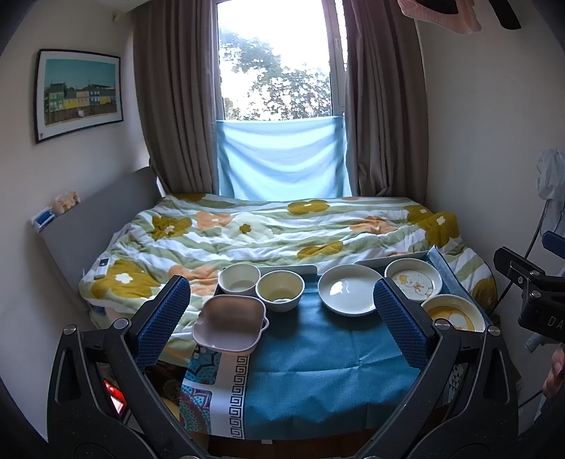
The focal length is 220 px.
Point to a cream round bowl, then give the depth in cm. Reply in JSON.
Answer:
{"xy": [280, 290], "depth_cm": 52.2}

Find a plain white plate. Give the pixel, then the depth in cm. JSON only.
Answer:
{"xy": [348, 290], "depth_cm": 51.9}

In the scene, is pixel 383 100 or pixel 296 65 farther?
pixel 296 65

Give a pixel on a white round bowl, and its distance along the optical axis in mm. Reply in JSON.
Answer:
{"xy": [238, 279], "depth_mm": 571}

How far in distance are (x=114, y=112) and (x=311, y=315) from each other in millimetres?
1539

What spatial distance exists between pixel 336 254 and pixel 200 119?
1.225 metres

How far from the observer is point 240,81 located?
4.542ft

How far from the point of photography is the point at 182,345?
1.213 ft

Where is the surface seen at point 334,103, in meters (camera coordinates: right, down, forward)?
(0.390, -0.846, 1.449)

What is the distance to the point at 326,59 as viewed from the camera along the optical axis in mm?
1320

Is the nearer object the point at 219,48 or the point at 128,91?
the point at 128,91

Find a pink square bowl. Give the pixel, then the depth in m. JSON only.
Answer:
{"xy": [230, 328], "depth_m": 0.433}

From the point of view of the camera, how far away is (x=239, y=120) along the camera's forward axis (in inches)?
59.58

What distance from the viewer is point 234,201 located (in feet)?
5.120

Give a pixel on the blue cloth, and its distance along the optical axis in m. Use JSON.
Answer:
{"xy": [318, 367], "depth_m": 0.336}

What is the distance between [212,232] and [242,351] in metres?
0.898

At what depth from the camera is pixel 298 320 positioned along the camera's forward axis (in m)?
0.452

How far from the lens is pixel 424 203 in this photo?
1436 millimetres

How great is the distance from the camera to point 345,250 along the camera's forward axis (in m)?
0.911

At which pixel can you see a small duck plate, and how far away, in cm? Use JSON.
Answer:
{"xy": [413, 280], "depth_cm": 50.8}

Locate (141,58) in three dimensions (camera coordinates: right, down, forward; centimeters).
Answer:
(-101.9, -114.4, 100.2)

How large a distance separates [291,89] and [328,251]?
1220 mm

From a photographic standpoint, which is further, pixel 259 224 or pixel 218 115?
pixel 218 115
